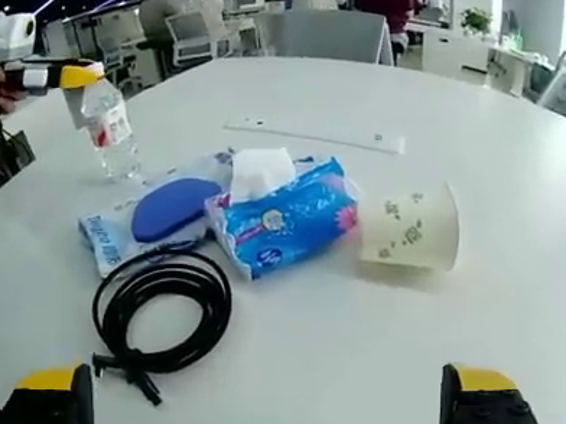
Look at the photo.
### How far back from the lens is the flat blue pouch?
Estimated at 33.4 centimeters.

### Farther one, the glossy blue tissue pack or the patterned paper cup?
The glossy blue tissue pack, by depth.

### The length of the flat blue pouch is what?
My estimate is 11.1 centimeters.

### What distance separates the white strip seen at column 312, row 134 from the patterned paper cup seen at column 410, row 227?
It's about 28.9 centimeters.

